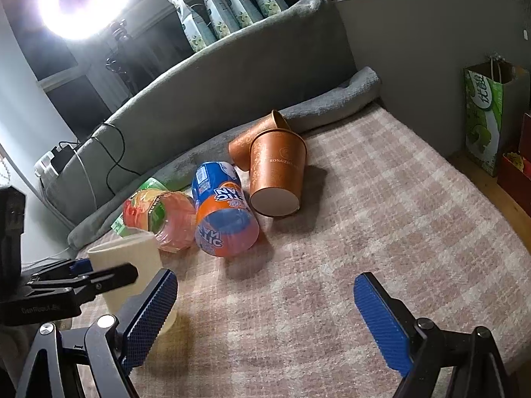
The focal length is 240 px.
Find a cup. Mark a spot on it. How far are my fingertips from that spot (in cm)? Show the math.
Where the fingertips would meet: at (265, 274), depth ≈ 12.9 cm
Cup: at (278, 153), depth ≈ 24.7 cm
Ahead = object depth − fingertip depth = 24.7 − 12.9 = 11.8 cm
Right of the fingertips ≈ 1.5 cm
Down from the fingertips ≈ -9.5 cm
Distance = √(ahead² + right² + down²) = √(11.8² + 1.5² + (-9.5)²) = 15.2 cm
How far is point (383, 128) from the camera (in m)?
0.28
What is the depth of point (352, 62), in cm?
33.6
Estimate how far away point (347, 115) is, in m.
0.33
